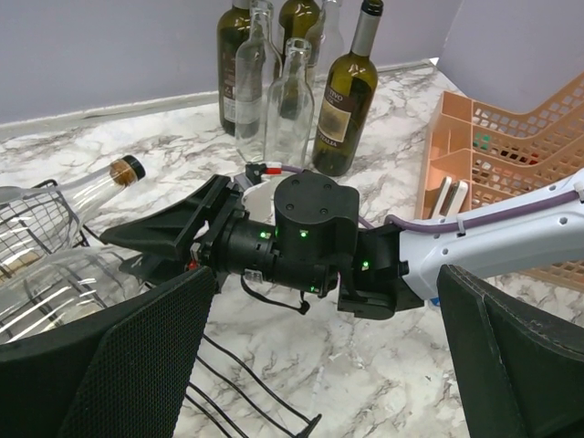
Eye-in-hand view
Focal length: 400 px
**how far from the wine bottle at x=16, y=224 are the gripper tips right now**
39.7 cm.

